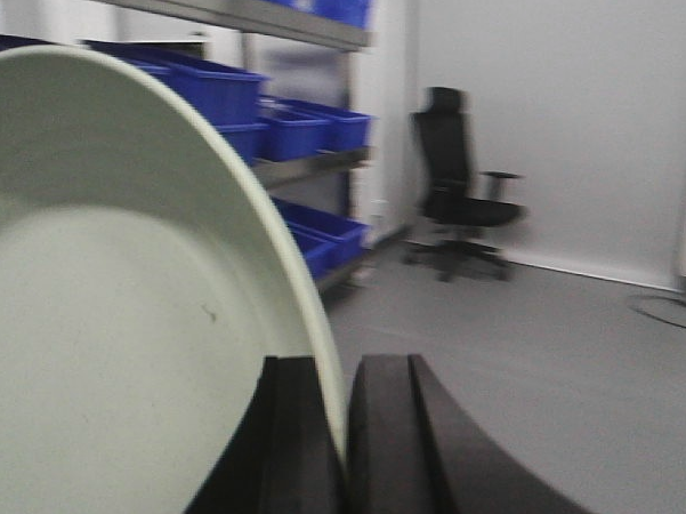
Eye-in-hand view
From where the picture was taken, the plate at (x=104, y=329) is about 16.0 centimeters away.
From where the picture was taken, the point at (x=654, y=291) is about 289.8 centimeters away.
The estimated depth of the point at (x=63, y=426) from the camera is 16.7 centimeters.
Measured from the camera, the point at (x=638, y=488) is 153.8 centimeters away.
